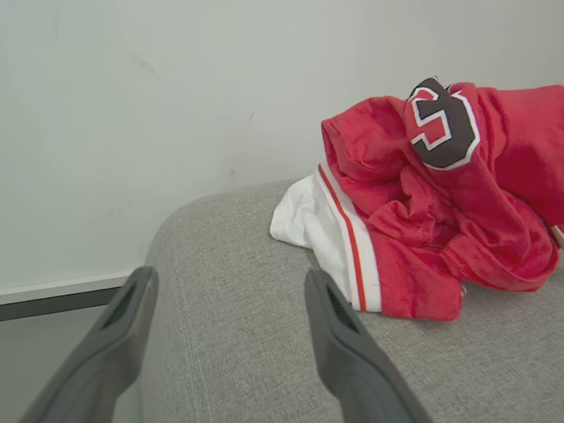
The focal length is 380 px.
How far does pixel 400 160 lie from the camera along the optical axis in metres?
0.262

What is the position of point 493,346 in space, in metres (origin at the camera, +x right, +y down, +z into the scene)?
(0.116, 0.075, 0.212)

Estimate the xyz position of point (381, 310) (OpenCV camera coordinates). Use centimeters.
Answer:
(5.9, 6.0, 22.9)

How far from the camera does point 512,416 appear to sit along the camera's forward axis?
178mm

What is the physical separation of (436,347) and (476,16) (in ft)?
2.103

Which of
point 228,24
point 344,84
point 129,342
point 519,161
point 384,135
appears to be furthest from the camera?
point 344,84

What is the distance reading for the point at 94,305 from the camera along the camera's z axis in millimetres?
659

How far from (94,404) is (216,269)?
225 millimetres

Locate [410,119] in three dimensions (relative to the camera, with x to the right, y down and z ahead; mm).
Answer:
(75, -55, 243)

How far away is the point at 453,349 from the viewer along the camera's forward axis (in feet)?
0.690

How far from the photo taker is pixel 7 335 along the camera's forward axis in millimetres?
590

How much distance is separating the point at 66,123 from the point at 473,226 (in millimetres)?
527

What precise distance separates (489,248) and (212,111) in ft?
1.521

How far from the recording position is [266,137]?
25.29 inches

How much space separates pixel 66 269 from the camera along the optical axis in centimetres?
61.7

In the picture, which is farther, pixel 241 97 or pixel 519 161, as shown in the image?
pixel 241 97

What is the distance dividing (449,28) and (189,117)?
44.3 centimetres

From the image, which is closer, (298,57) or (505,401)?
(505,401)

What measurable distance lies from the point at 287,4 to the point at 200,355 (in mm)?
507

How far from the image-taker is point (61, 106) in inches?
19.81

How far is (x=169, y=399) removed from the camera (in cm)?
22.1

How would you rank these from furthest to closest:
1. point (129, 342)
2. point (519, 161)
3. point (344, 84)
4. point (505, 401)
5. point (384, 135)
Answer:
1. point (344, 84)
2. point (384, 135)
3. point (519, 161)
4. point (505, 401)
5. point (129, 342)

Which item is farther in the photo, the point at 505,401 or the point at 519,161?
the point at 519,161
